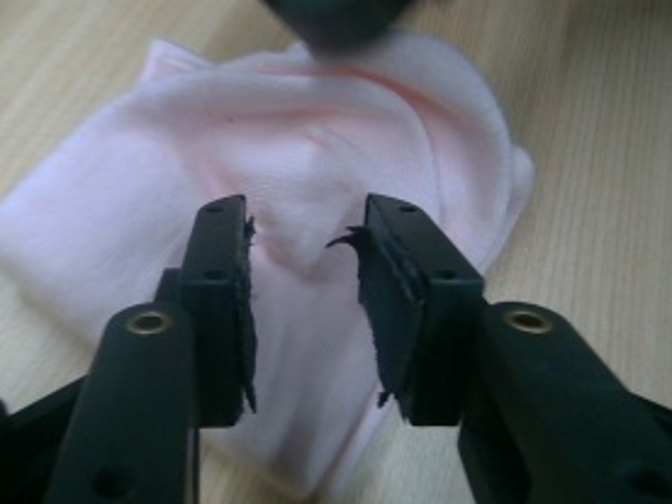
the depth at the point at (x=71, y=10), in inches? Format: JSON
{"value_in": 5.9}
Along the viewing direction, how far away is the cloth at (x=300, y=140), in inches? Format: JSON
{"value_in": 4.5}
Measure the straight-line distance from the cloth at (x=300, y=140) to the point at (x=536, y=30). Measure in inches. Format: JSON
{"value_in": 4.2}
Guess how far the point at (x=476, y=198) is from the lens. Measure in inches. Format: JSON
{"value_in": 5.1}
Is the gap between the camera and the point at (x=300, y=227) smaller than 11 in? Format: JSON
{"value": true}
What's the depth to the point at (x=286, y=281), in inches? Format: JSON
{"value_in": 4.5}
